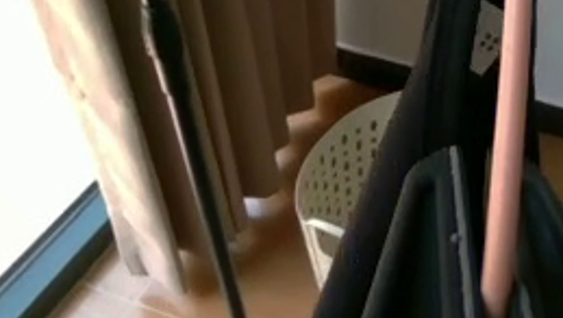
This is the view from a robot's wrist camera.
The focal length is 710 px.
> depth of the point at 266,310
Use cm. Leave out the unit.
142.8
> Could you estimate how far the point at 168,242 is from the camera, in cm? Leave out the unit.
132.9
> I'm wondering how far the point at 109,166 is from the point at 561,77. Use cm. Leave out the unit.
102.9
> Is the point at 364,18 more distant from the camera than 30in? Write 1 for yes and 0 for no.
1
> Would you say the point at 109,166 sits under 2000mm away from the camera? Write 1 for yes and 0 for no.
1
